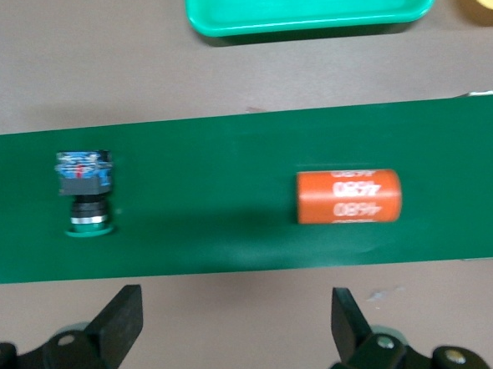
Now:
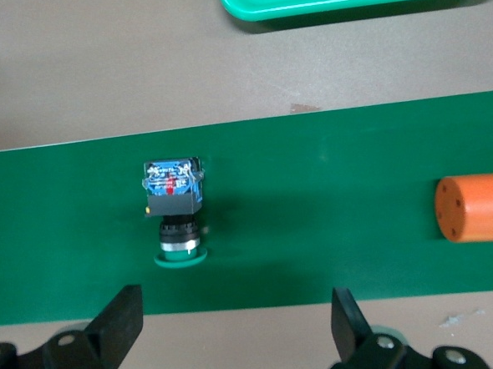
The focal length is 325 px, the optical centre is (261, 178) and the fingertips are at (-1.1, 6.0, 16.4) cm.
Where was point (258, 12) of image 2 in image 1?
[218, 30]
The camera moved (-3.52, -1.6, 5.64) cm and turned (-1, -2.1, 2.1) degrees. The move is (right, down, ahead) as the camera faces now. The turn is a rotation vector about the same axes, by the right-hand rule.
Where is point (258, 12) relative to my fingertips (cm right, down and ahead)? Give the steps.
Same point in image 1: (218, 30)
Lens distortion: small
With the camera's turn undone = (218, 30) rotated by (1, 2.1, -2.1) degrees = (224, 25)
Parallax in x = 224 − 258 = -34 px
Pixels from centre = 224 − 261 = -37 px
Depth = (focal length × move right − pixels from centre × move ahead) / parallax = (325 × (-3.52) − (-37) × 5.64) / (-34) = (-1144 − (-208.68)) / (-34) = -935.32 / (-34) = 27.5 cm
Right of the camera = (x − centre x) × depth / focal length = (258 − 261) × 27.5 / 325 = -0.3 cm
Down from the camera = (y − centre y) × depth / focal length = (12 − 178) × 27.5 / 325 = -14.0 cm
Offset = (right, down, depth) − fingertips = (-0.3, -14.0, 27.5) − (-1.1, 6.0, 16.4) = (0.8, -20.0, 11.1) cm
Between the fingers? no
